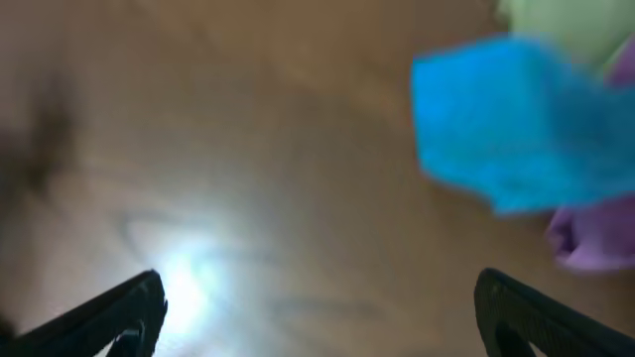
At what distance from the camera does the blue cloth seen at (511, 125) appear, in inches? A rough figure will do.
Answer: 11 in
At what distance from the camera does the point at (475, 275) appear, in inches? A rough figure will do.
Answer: 12 in
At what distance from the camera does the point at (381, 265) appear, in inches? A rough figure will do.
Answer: 13 in
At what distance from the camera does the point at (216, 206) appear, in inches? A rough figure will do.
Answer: 13 in
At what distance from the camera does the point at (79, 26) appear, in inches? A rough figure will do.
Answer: 14 in
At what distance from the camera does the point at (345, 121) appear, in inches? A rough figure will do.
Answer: 13 in
